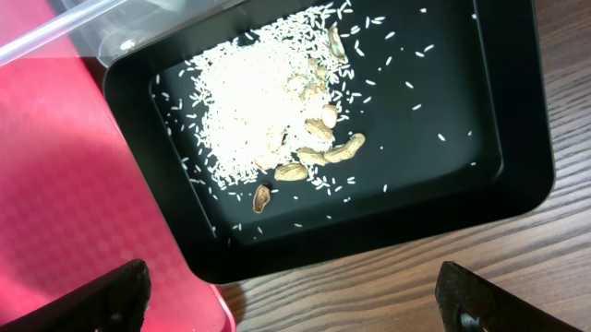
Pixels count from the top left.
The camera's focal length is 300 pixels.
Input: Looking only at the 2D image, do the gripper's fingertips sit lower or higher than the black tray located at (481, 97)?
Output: Lower
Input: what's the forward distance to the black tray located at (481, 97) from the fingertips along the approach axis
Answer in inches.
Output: 5.7 inches
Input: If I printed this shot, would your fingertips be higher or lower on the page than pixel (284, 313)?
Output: Higher
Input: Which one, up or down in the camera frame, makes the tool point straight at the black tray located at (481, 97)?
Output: Up
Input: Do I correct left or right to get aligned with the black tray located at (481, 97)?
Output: Right
